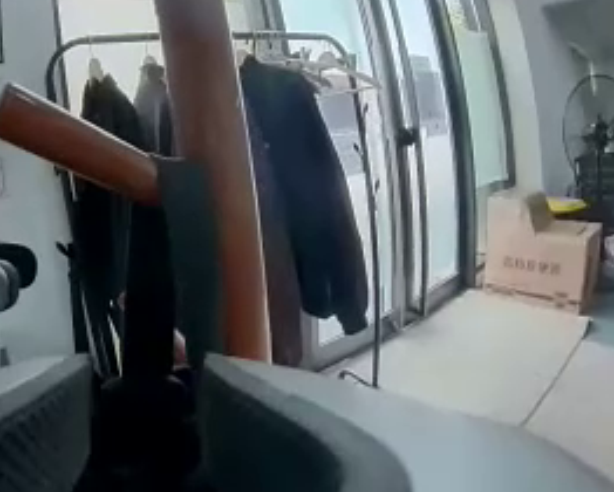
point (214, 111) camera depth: 5.2in
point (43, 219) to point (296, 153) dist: 26.0in
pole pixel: (181, 59)
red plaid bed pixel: not in frame
